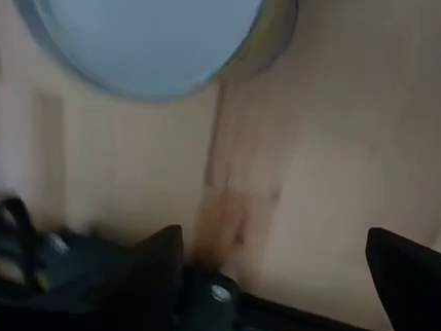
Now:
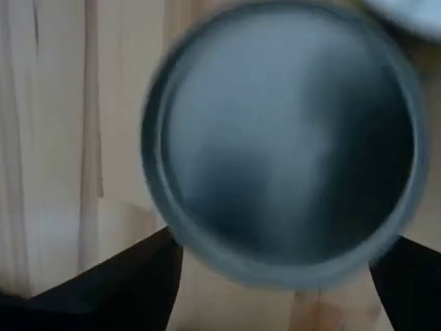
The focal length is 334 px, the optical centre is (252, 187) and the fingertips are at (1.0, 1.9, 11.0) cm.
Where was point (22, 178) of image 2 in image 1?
out of view
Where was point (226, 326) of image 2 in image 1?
[139, 216]
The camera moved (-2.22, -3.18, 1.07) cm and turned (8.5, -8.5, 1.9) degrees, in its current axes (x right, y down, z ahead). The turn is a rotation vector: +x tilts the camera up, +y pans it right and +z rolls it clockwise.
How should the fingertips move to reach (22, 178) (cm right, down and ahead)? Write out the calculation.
Match in image 1: out of view, so can't triangulate
Depth ≈ 21.4 cm
Right of the camera ≈ -14.9 cm
Down from the camera ≈ -0.6 cm
From the fingertips = (right, down, depth) − fingertips = (-14.9, -0.6, 21.4) − (1.0, 1.9, 11.0) = (-15.9, -2.5, 10.4) cm
Between the fingers? no
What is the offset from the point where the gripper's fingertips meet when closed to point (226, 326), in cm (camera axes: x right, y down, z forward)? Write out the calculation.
Match in image 1: (139, 216)
Lens distortion: small
Corrected for the turn = (139, 216) rotated by (-8.5, 8.5, -1.9) degrees = (192, 268)
Disparity in y = 268 − 326 = -58 px
Pixels from centre = 268 − 187 = 81 px
Depth = (focal length × move down − pixels from centre × move ahead) / disparity = (334 × (-3.18) − 81 × 1.07) / (-58) = (-1062.12 − 86.67) / (-58) = -1148.79 / (-58) = 19.8 cm
Right of the camera = (x − centre x) × depth / focal length = (226 − 252) × 19.8 / 334 = -1.5 cm
Down from the camera = (y − centre y) × depth / focal length = (326 − 187) × 19.8 / 334 = 8.2 cm
From the fingertips = (right, down, depth) − fingertips = (-1.5, 8.2, 19.8) − (1.0, 1.9, 11.0) = (-2.5, 6.3, 8.8) cm
Between the fingers? no
